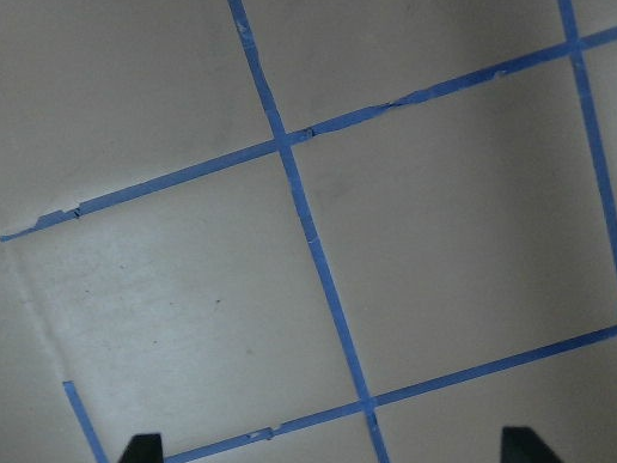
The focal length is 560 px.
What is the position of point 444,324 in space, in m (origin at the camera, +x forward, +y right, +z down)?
(0.483, 0.117, 0.080)

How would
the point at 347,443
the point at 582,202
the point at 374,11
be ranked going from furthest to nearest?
the point at 347,443, the point at 582,202, the point at 374,11

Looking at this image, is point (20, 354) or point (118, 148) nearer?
point (118, 148)

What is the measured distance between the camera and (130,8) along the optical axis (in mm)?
429

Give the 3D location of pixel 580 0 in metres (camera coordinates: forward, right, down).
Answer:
(0.437, 0.208, -0.177)

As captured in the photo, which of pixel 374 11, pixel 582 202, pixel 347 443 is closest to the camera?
pixel 374 11

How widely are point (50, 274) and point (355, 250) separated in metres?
0.260

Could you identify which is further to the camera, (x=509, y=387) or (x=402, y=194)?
(x=509, y=387)

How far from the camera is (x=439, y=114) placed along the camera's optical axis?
1.475 ft

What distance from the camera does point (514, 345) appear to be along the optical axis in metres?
0.488

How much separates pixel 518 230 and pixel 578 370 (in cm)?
13.9

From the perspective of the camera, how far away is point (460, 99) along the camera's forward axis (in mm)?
448

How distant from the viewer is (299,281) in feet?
1.552

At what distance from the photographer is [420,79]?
44.5cm

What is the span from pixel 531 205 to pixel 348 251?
0.507 feet

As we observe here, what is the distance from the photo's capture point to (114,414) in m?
0.492

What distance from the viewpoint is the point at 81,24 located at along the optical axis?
16.95 inches

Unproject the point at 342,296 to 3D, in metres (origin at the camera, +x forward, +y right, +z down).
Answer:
(0.476, 0.029, 0.055)

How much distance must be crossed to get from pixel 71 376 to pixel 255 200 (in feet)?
0.750

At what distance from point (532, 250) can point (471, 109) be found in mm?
129

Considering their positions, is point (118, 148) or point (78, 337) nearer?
point (118, 148)

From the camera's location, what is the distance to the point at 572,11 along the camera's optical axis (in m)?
0.438

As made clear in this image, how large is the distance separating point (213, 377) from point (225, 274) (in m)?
0.095
